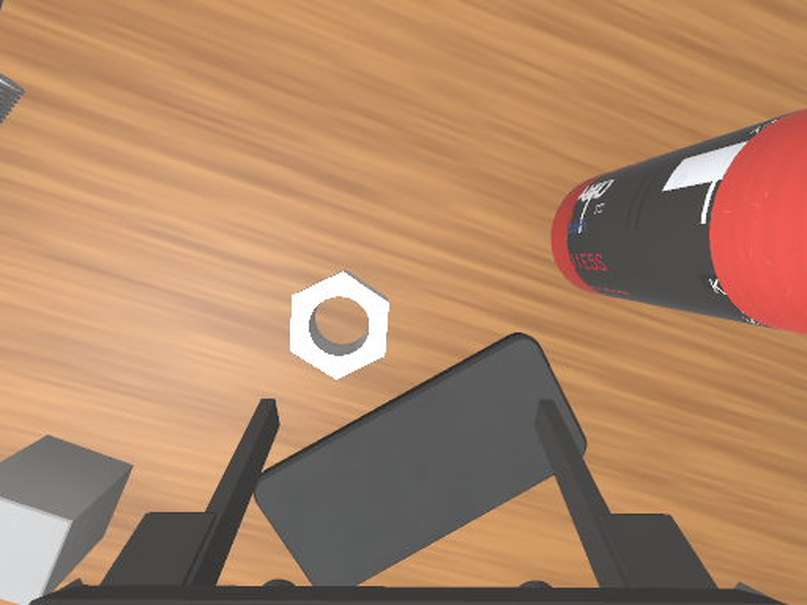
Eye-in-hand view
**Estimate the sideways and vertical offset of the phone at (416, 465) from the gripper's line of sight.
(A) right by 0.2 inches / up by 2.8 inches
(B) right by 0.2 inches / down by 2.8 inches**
B

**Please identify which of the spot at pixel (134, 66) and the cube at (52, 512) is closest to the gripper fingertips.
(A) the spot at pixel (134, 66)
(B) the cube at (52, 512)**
B

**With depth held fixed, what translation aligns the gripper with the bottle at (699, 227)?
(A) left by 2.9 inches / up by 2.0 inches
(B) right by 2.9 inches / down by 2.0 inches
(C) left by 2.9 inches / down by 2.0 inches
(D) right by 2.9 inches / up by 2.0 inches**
D

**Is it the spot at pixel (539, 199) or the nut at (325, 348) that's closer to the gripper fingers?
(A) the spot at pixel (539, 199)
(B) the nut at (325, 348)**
B

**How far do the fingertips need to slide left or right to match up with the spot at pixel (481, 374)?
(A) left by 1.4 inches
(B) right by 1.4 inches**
B

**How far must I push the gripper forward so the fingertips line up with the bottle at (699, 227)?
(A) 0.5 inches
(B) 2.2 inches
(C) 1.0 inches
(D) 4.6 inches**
A

